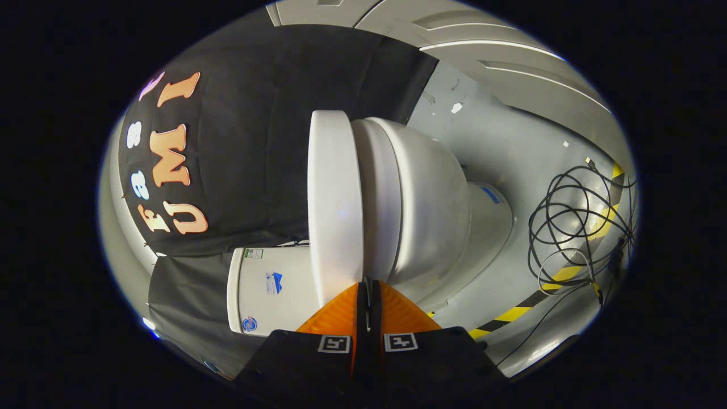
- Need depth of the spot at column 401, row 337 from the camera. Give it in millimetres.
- Around 66 millimetres.
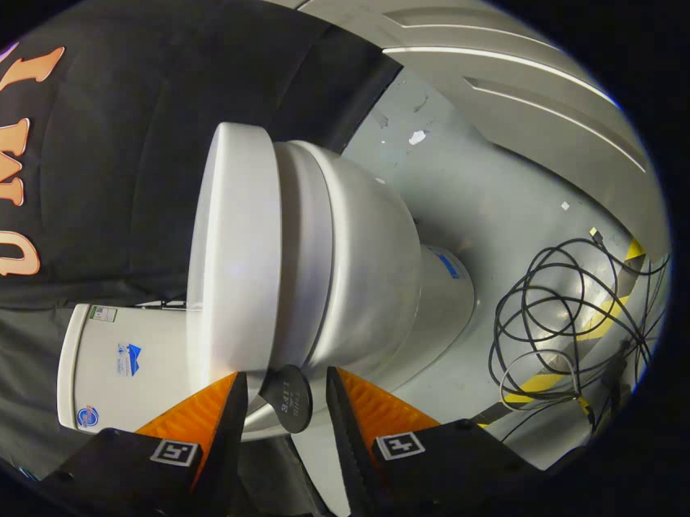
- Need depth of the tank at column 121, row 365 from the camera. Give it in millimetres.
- Around 356 millimetres.
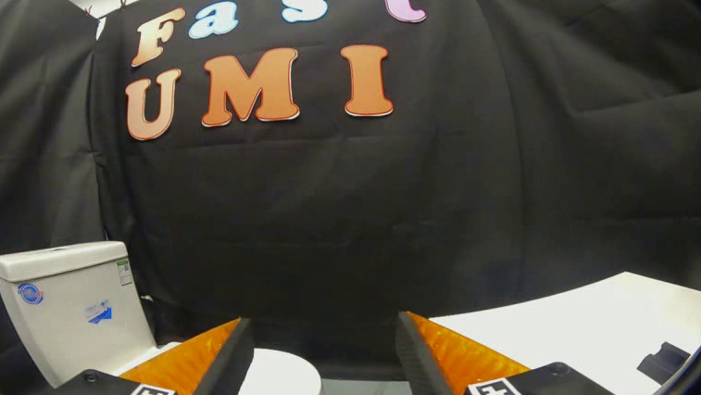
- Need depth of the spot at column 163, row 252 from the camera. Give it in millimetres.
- Around 1202 millimetres.
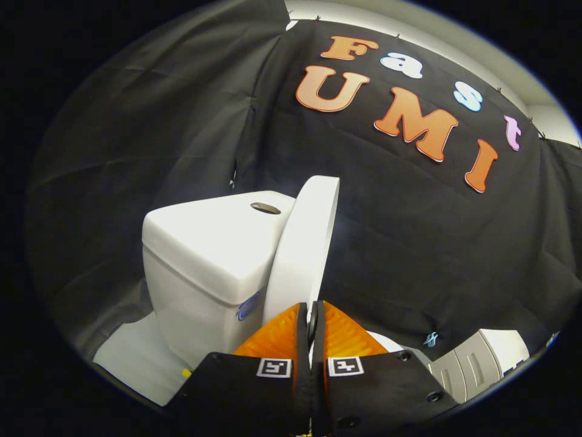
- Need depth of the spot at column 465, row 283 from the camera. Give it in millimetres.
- Around 816 millimetres.
